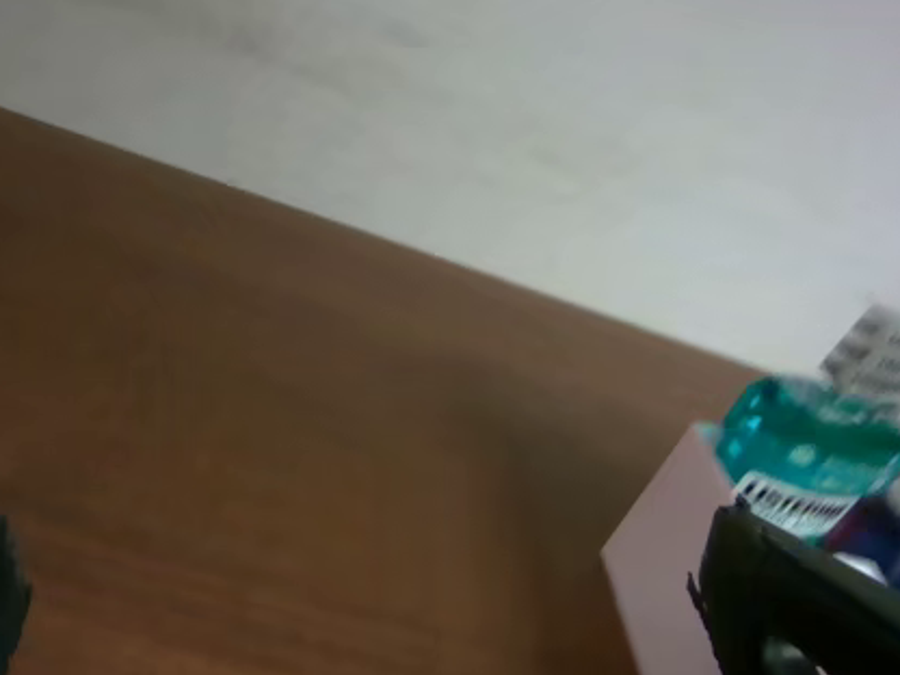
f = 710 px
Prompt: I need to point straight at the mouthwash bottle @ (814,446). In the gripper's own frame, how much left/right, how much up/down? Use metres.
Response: right by 0.183 metres, down by 0.107 metres

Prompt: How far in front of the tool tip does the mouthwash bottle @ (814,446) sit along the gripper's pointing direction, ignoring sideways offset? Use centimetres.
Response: about 16.0 centimetres

